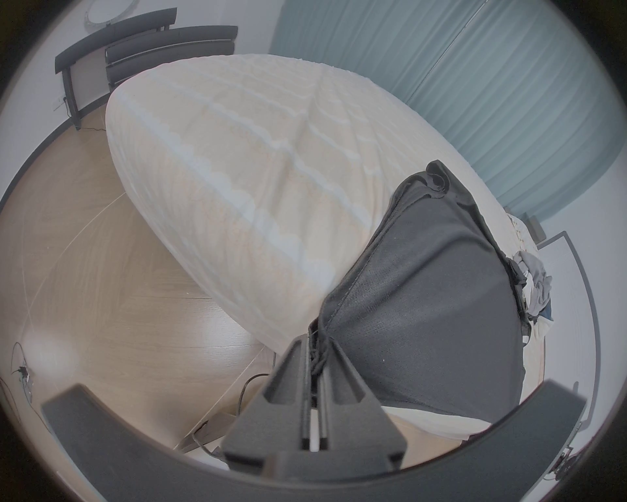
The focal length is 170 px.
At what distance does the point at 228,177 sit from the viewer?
0.402 ft

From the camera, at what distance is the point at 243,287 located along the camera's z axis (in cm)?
12.7

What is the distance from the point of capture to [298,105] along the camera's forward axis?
207 millimetres

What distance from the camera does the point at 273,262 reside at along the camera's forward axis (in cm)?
11.8

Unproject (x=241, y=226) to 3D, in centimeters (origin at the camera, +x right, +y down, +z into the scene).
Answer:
(-5.2, -1.7, 11.8)

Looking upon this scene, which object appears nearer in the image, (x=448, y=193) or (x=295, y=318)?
(x=295, y=318)

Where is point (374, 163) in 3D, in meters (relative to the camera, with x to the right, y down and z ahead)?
(0.082, -0.116, 0.204)

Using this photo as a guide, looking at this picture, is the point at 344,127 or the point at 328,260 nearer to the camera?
the point at 328,260

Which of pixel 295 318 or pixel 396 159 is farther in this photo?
pixel 396 159

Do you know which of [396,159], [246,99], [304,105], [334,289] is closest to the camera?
[334,289]

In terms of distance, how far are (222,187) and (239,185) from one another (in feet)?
0.043

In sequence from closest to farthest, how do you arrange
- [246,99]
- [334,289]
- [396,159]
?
[334,289]
[246,99]
[396,159]

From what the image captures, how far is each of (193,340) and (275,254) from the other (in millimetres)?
442

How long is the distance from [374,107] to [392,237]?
464mm

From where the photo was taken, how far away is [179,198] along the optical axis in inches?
4.66

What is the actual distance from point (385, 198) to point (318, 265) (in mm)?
119

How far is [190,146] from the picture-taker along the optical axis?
0.121 m

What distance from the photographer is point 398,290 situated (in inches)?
5.19

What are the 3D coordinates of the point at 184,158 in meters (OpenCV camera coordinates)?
(-0.116, -0.083, 0.117)

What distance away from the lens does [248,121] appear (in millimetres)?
156

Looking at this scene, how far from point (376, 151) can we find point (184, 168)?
247mm

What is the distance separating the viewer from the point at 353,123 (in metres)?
0.250

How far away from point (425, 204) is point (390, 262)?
0.438 ft
